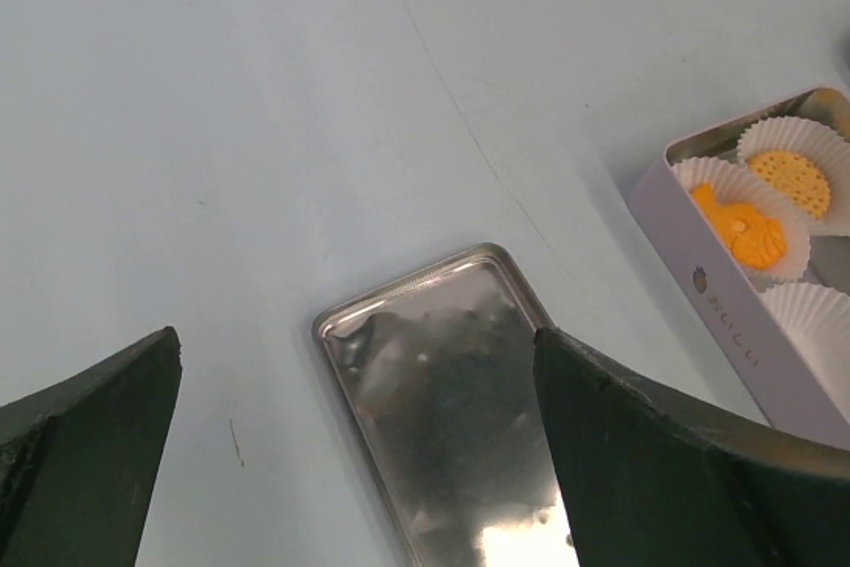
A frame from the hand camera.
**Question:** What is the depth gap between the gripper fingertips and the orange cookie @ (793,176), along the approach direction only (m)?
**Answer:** Roughly 0.184 m.

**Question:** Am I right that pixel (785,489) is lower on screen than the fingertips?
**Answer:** Yes.

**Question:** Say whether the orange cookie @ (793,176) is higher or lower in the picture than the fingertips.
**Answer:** The orange cookie @ (793,176) is higher in the picture.

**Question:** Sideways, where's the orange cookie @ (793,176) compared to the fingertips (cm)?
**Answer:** It's 25.4 cm right.

